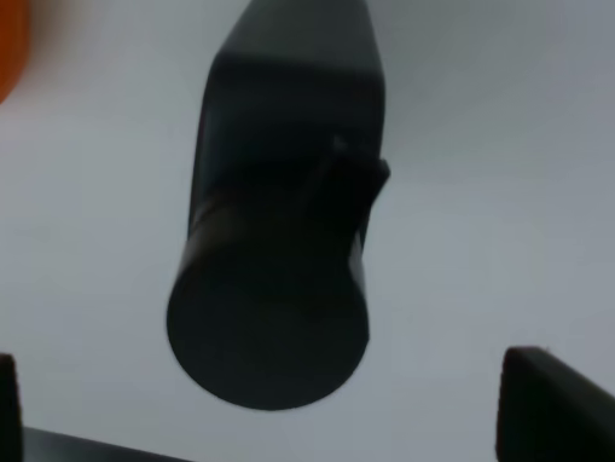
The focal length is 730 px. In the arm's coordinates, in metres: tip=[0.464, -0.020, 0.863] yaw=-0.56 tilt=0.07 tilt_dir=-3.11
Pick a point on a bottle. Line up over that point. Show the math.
Bottle: at (279, 198)
Where the gripper would land: (262, 388)
Gap right in the picture ≈ 0.003 m
Gap up in the picture ≈ 0.028 m
Picture right, in the arm's axes = (cos(yaw), sin(yaw)) = (cos(-0.56), sin(-0.56)) = (0.847, -0.531)
Picture up, in the arm's axes = (-sin(yaw), cos(yaw)) = (0.531, 0.847)
Move = gap right × picture right + gap up × picture up = 0.003 × (0.847, -0.531) + 0.028 × (0.531, 0.847) = (0.017, 0.022) m
Target = tip + move = (0.464, -0.020) + (0.017, 0.022) = (0.481, 0.002) m
Length of the move = √(0.017² + 0.022²) = 0.028 m
Lined up already (within 0.02 m)? 0.028 ≥ 0.02, so no
